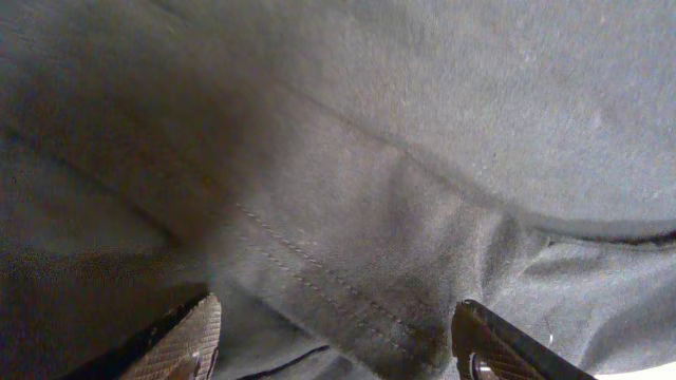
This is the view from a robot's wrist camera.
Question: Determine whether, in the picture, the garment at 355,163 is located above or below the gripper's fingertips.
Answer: above

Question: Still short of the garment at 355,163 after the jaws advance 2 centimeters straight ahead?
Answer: yes

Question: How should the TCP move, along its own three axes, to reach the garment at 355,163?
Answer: right 0.6 centimeters, up 2.9 centimeters, forward 4.0 centimeters

